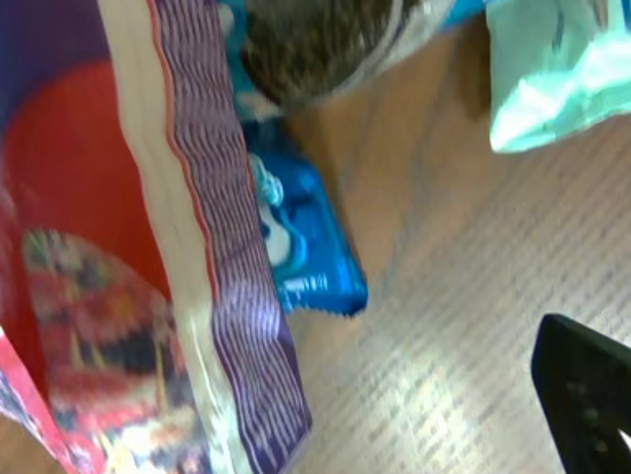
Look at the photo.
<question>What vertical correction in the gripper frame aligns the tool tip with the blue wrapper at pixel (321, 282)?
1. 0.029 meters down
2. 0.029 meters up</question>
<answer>1.</answer>
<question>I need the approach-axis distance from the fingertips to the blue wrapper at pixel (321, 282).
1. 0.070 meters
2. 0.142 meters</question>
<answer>1.</answer>
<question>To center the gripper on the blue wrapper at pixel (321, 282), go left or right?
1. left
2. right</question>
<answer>2.</answer>
